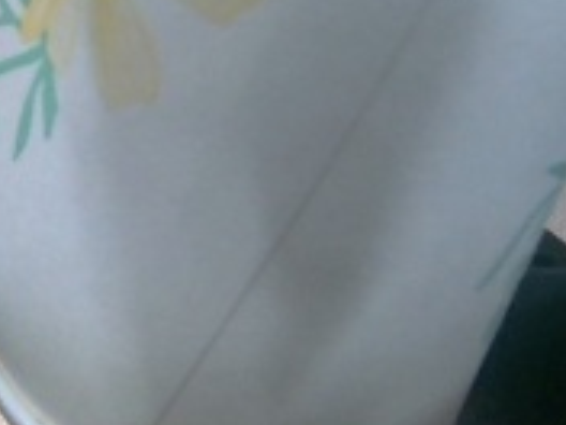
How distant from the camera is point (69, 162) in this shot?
3.9 centimetres

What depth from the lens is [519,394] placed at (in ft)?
0.215

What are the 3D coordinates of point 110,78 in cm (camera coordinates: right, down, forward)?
(-0.9, -0.7, 3.6)

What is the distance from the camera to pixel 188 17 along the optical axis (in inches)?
1.36

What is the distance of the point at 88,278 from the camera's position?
42mm

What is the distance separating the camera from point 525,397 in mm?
66

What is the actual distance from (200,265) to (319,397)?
0.013 m

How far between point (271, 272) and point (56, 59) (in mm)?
17

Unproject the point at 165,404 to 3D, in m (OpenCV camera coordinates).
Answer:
(-0.008, 0.013, 0.046)

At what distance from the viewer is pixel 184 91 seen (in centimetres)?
3.6

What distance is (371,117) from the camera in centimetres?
3.7

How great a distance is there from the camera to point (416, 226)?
41 mm

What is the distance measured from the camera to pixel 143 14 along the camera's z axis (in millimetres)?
35

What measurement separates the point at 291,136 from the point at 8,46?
1.7cm

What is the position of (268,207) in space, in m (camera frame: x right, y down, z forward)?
(-0.001, 0.000, 0.039)
